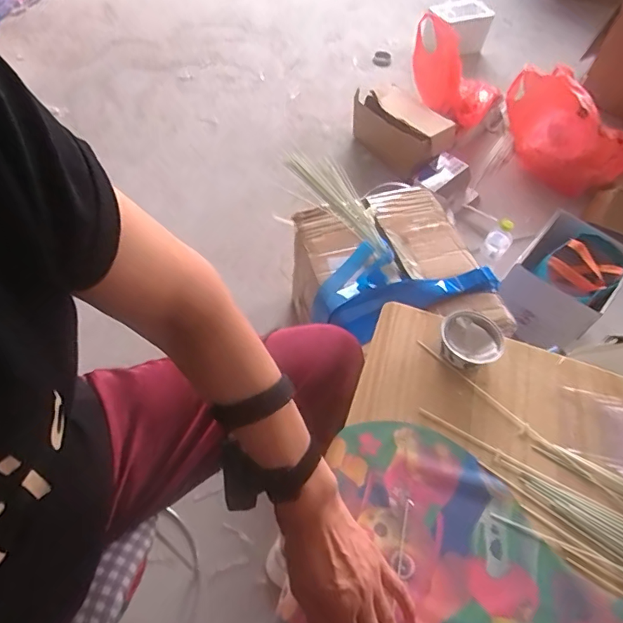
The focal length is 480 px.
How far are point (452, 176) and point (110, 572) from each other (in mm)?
1591

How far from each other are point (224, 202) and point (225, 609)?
4.080ft

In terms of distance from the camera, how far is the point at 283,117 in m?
1.918

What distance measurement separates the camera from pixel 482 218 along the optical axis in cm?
158.1

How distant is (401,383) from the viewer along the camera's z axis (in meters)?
0.638

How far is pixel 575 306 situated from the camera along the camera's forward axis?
3.618ft

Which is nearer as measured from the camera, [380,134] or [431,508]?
[431,508]

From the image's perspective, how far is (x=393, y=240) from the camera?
1068 mm

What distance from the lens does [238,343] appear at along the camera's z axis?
1.337 feet

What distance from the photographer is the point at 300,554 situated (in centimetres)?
44.5

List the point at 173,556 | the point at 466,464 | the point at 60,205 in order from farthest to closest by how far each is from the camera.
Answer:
the point at 173,556 > the point at 466,464 > the point at 60,205

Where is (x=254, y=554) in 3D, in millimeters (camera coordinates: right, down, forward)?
(-118, 504, 989)

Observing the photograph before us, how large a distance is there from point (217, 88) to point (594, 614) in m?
2.162

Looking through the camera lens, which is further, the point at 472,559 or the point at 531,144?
the point at 531,144

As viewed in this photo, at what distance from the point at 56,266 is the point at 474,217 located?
1.519m

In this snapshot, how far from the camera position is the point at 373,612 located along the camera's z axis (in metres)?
0.441

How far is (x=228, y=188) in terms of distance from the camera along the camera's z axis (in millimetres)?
1718

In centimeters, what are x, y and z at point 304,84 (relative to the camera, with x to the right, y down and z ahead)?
(-2.8, -95.7, 200.8)

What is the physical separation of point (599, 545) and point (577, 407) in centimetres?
17.1

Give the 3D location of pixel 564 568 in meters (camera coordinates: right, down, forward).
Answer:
(0.279, 0.282, 0.523)

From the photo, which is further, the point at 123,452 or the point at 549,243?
the point at 549,243

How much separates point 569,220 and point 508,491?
3.072ft

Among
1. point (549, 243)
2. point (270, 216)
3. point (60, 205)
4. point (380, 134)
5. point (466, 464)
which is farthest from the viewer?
point (380, 134)
